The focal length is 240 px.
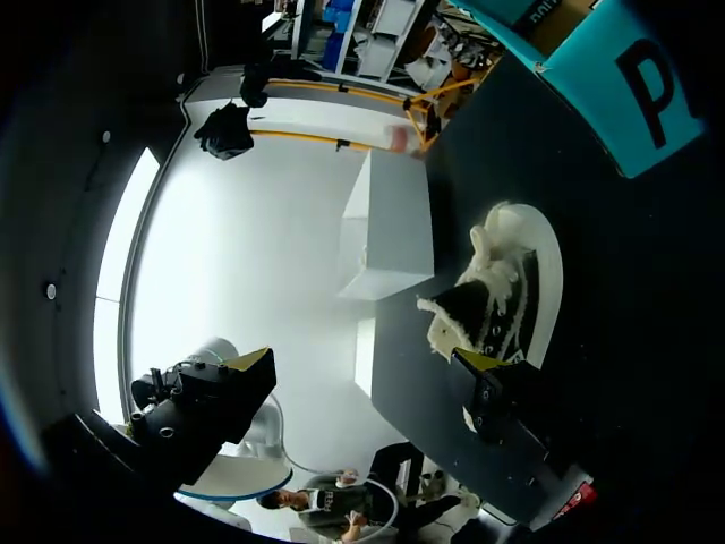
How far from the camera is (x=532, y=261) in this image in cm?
18.3

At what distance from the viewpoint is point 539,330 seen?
182 millimetres

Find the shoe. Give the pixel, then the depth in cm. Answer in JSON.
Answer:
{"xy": [510, 285], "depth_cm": 19.0}

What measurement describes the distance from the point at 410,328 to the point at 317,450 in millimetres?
1563

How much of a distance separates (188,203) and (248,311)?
1.043 meters

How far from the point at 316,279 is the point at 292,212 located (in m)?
0.542

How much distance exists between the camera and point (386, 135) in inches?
82.37

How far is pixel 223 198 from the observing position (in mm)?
1603

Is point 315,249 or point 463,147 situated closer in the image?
point 463,147

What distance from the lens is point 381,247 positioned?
444 mm

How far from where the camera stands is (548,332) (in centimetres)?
18.3

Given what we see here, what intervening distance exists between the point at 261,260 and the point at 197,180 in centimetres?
96.2

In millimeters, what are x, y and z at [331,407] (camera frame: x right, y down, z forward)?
(-240, 992, 1508)

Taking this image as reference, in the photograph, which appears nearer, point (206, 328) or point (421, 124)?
point (206, 328)

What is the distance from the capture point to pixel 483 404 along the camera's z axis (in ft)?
0.236

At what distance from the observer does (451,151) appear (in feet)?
1.371

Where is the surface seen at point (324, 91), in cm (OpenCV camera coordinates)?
(-37.0, -164.2, 173.8)

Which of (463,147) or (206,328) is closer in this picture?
(463,147)
